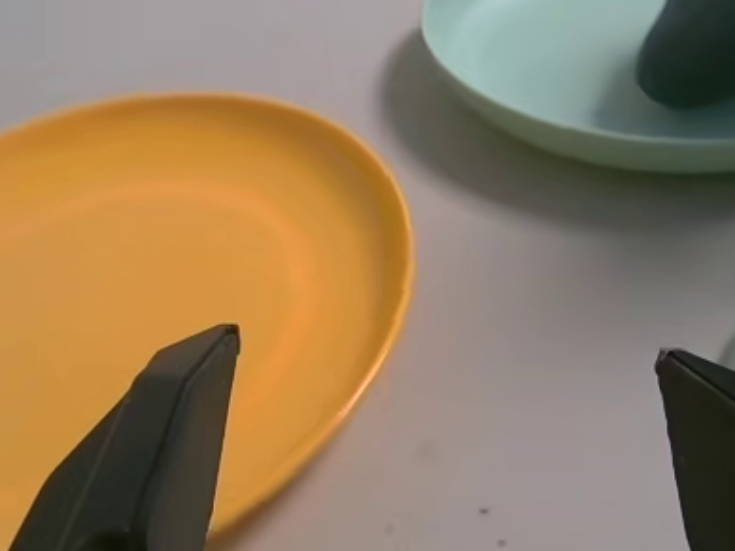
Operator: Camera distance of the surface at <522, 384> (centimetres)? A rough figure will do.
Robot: The camera is 20 cm from the surface at <522, 384>.
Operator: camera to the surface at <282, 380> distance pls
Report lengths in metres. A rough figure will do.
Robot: Maybe 0.21 m.
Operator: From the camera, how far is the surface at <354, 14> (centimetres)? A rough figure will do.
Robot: That's 37 cm.
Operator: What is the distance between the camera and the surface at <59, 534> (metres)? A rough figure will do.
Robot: I'd estimate 0.08 m.
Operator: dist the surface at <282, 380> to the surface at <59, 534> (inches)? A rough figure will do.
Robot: 5 in or so.
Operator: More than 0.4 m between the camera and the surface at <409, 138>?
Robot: nope
